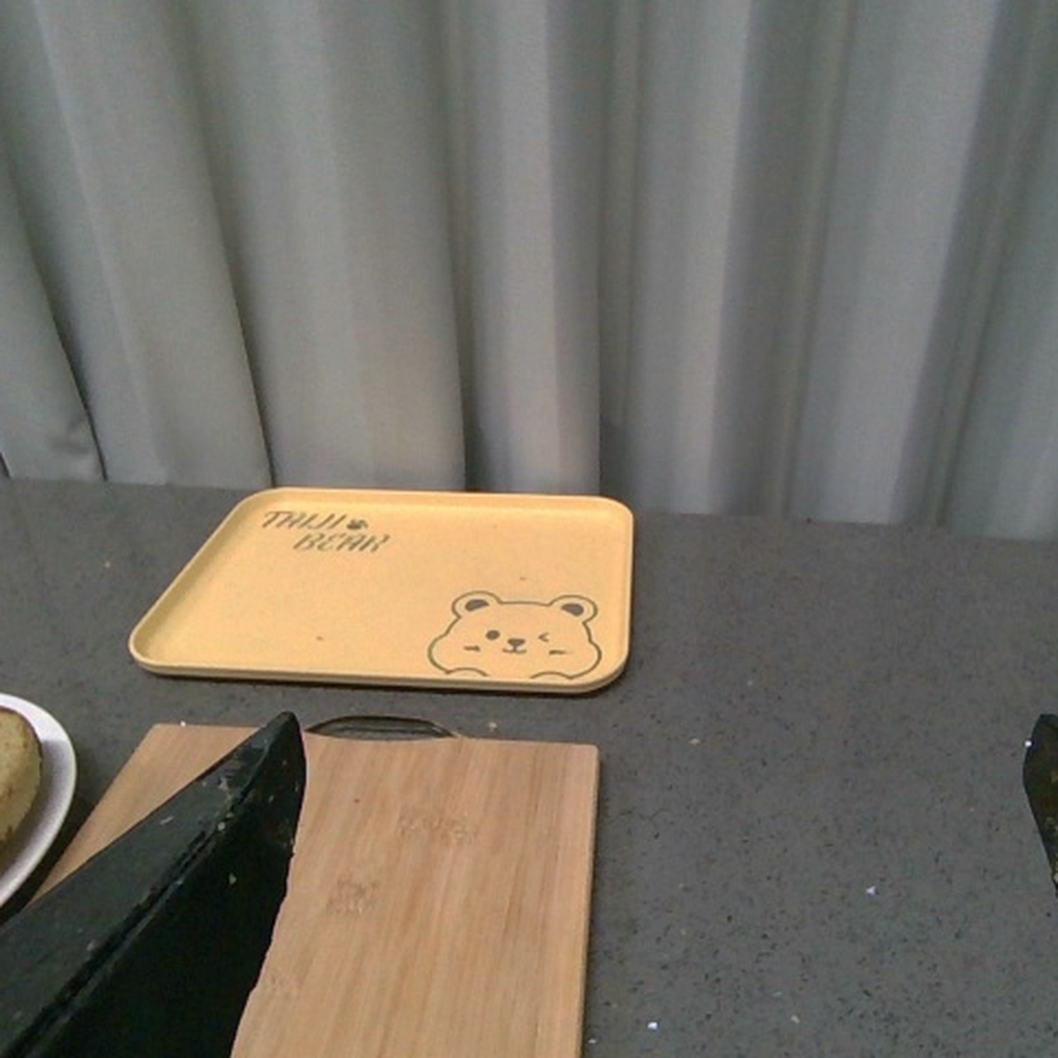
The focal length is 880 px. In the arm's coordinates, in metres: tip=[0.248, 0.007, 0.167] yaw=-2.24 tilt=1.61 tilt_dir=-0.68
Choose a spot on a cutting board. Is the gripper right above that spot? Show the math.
Cutting board: at (433, 915)
Spot straight below the gripper: below the image
Error right in the image ≈ -0.073 m
Error up in the image ≈ 0.172 m
Image right, in the arm's axes = (cos(yaw), sin(yaw)) = (cos(-2.24), sin(-2.24)) = (-0.620, -0.784)
Image up, in the arm's axes = (-sin(yaw), cos(yaw)) = (0.784, -0.620)
Move = error right × image right + error up × image up = -0.073 × (-0.620, -0.784) + 0.172 × (0.784, -0.620) = (0.180, -0.049) m
Goal = tip + move = (0.248, 0.007) + (0.180, -0.049) = (0.428, -0.042) m
Distance to move = √(0.180² + (-0.049)²) = 0.187 m
Lined up (within 0.02 m)? 0.187 ≥ 0.02, so no
